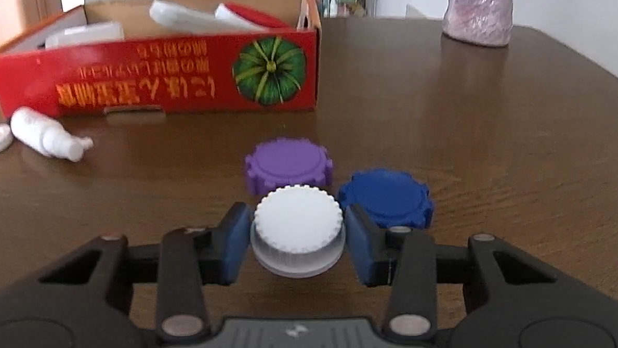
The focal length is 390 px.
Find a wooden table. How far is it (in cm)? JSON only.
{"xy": [530, 162], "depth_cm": 25.3}
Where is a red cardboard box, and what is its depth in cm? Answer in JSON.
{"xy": [172, 84], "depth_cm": 30.7}
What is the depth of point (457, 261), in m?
0.085
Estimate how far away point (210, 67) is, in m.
0.301
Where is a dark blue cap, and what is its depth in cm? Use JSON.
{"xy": [384, 196], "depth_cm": 20.1}
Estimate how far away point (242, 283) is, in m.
0.172
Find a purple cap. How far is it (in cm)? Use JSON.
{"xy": [287, 164], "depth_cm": 23.0}
